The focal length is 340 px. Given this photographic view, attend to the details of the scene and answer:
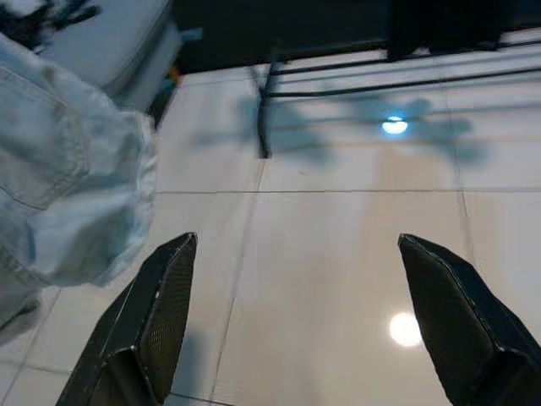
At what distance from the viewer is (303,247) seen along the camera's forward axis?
829 millimetres

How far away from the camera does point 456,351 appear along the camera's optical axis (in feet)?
0.258

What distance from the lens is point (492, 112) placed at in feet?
2.914

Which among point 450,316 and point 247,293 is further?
point 247,293

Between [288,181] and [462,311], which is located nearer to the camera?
[462,311]

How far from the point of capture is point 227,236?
2.969ft

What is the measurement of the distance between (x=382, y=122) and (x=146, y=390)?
1.002 m

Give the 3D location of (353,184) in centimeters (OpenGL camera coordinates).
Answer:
(21.2, 3.6, -88.0)

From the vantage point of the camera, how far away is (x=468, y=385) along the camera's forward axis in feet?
0.244

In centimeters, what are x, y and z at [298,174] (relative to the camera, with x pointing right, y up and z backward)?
(7.7, 6.7, -95.1)

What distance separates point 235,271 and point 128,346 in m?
0.798

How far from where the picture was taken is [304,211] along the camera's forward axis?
0.878 metres

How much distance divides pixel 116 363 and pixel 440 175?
89.0 centimetres

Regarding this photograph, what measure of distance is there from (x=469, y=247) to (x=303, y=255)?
35.8cm

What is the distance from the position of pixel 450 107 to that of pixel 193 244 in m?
1.015

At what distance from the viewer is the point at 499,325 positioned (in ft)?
0.230

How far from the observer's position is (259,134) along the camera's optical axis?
104.2cm

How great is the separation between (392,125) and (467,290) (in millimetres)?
953

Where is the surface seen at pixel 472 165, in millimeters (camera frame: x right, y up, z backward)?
(487, 81, -824)

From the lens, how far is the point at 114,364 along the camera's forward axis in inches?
2.56

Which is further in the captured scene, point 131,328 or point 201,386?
point 201,386
